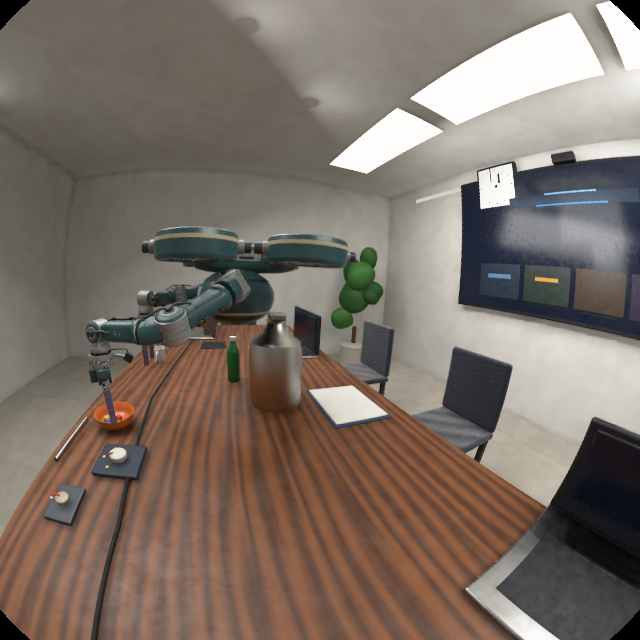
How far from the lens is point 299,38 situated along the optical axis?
100.5cm

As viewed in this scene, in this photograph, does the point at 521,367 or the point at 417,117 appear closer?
the point at 417,117

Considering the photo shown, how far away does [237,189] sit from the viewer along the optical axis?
3.580 meters

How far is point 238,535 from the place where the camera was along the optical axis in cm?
41.5

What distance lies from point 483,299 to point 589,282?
4.402 ft

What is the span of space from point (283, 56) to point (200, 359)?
2.283 meters

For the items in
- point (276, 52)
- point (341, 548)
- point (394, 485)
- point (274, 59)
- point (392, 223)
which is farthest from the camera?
point (392, 223)

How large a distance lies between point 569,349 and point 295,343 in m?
2.637

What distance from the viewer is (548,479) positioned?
3.860ft

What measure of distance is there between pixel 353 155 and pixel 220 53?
7.082ft

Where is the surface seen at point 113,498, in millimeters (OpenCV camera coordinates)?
(-527, 456, 401)

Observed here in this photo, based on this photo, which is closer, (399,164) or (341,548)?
(341,548)

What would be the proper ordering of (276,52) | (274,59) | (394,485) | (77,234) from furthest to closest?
1. (77,234)
2. (274,59)
3. (276,52)
4. (394,485)

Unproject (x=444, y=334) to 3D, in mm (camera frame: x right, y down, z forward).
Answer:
(1780, 207, 3429)

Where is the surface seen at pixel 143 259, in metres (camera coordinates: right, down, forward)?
(-2.676, -0.917, 3.245)

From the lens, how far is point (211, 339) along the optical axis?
209.3cm

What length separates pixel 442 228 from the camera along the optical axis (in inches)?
132.86

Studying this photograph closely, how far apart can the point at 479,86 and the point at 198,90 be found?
2.341m

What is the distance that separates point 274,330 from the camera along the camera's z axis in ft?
3.329

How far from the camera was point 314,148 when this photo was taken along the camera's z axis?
2.800 m

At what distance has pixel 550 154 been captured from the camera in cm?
159.5

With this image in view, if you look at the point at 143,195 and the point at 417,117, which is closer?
the point at 417,117

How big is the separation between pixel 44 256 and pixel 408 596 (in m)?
4.721
